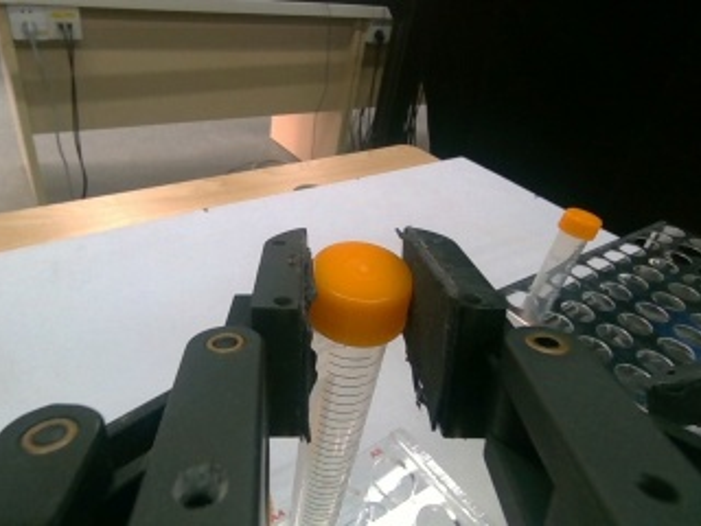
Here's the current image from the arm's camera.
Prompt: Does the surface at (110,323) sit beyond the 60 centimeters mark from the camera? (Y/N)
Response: N

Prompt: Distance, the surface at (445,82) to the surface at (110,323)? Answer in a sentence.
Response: The direct distance between the surface at (445,82) and the surface at (110,323) works out to 141 centimeters.

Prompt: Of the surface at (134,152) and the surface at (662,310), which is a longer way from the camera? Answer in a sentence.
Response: For the surface at (134,152) versus the surface at (662,310), the deeper object is the surface at (134,152).

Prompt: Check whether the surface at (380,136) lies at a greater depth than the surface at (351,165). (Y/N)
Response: Y

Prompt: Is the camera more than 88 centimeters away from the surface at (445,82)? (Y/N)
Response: Y

